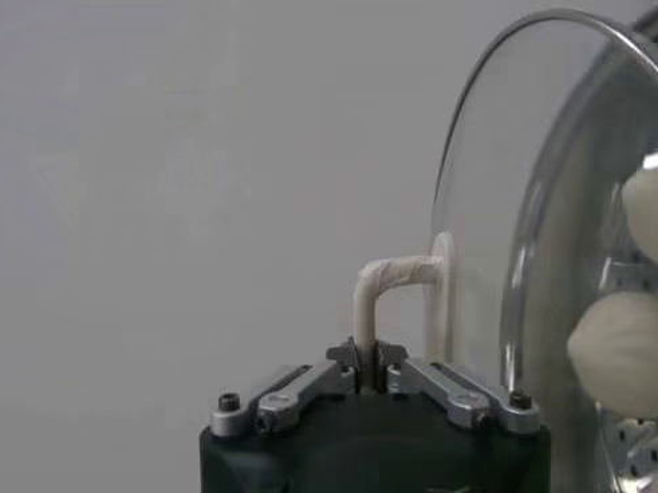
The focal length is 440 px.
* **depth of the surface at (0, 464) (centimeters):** 54.8
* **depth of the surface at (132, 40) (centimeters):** 61.7
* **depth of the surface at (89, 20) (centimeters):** 61.8
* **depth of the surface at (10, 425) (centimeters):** 55.3
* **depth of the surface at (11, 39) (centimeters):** 61.1
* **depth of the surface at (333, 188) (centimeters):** 60.0
